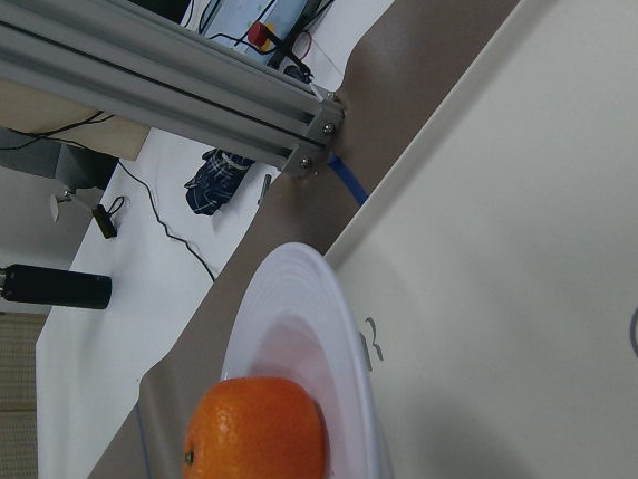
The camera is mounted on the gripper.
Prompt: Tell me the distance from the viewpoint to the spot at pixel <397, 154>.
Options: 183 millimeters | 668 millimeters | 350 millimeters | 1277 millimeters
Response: 350 millimeters

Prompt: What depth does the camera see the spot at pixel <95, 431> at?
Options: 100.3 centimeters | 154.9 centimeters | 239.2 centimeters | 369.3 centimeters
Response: 100.3 centimeters

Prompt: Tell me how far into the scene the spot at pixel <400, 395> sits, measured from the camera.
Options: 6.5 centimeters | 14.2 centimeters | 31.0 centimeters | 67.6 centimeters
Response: 31.0 centimeters

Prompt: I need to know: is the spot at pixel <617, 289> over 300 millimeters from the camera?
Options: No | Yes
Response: No

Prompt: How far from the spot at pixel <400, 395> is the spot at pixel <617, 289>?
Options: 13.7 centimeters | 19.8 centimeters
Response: 13.7 centimeters

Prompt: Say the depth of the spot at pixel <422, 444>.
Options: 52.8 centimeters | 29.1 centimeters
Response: 29.1 centimeters

